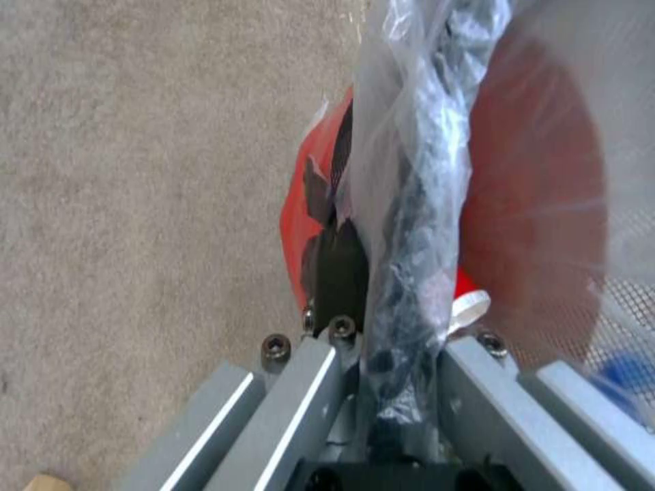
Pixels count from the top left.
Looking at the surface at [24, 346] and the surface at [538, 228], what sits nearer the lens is the surface at [538, 228].
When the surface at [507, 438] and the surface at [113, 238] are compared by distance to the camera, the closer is the surface at [507, 438].
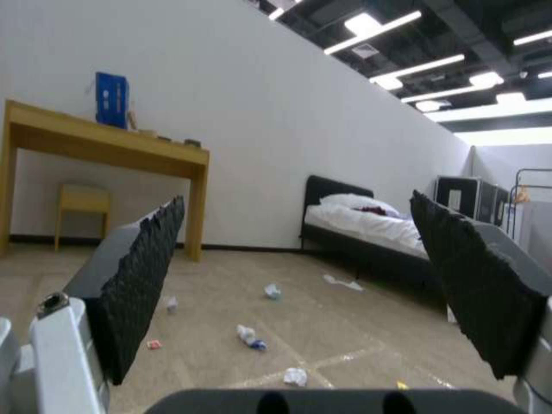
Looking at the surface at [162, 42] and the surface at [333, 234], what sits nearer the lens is the surface at [162, 42].
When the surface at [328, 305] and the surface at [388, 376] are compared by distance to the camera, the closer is the surface at [388, 376].
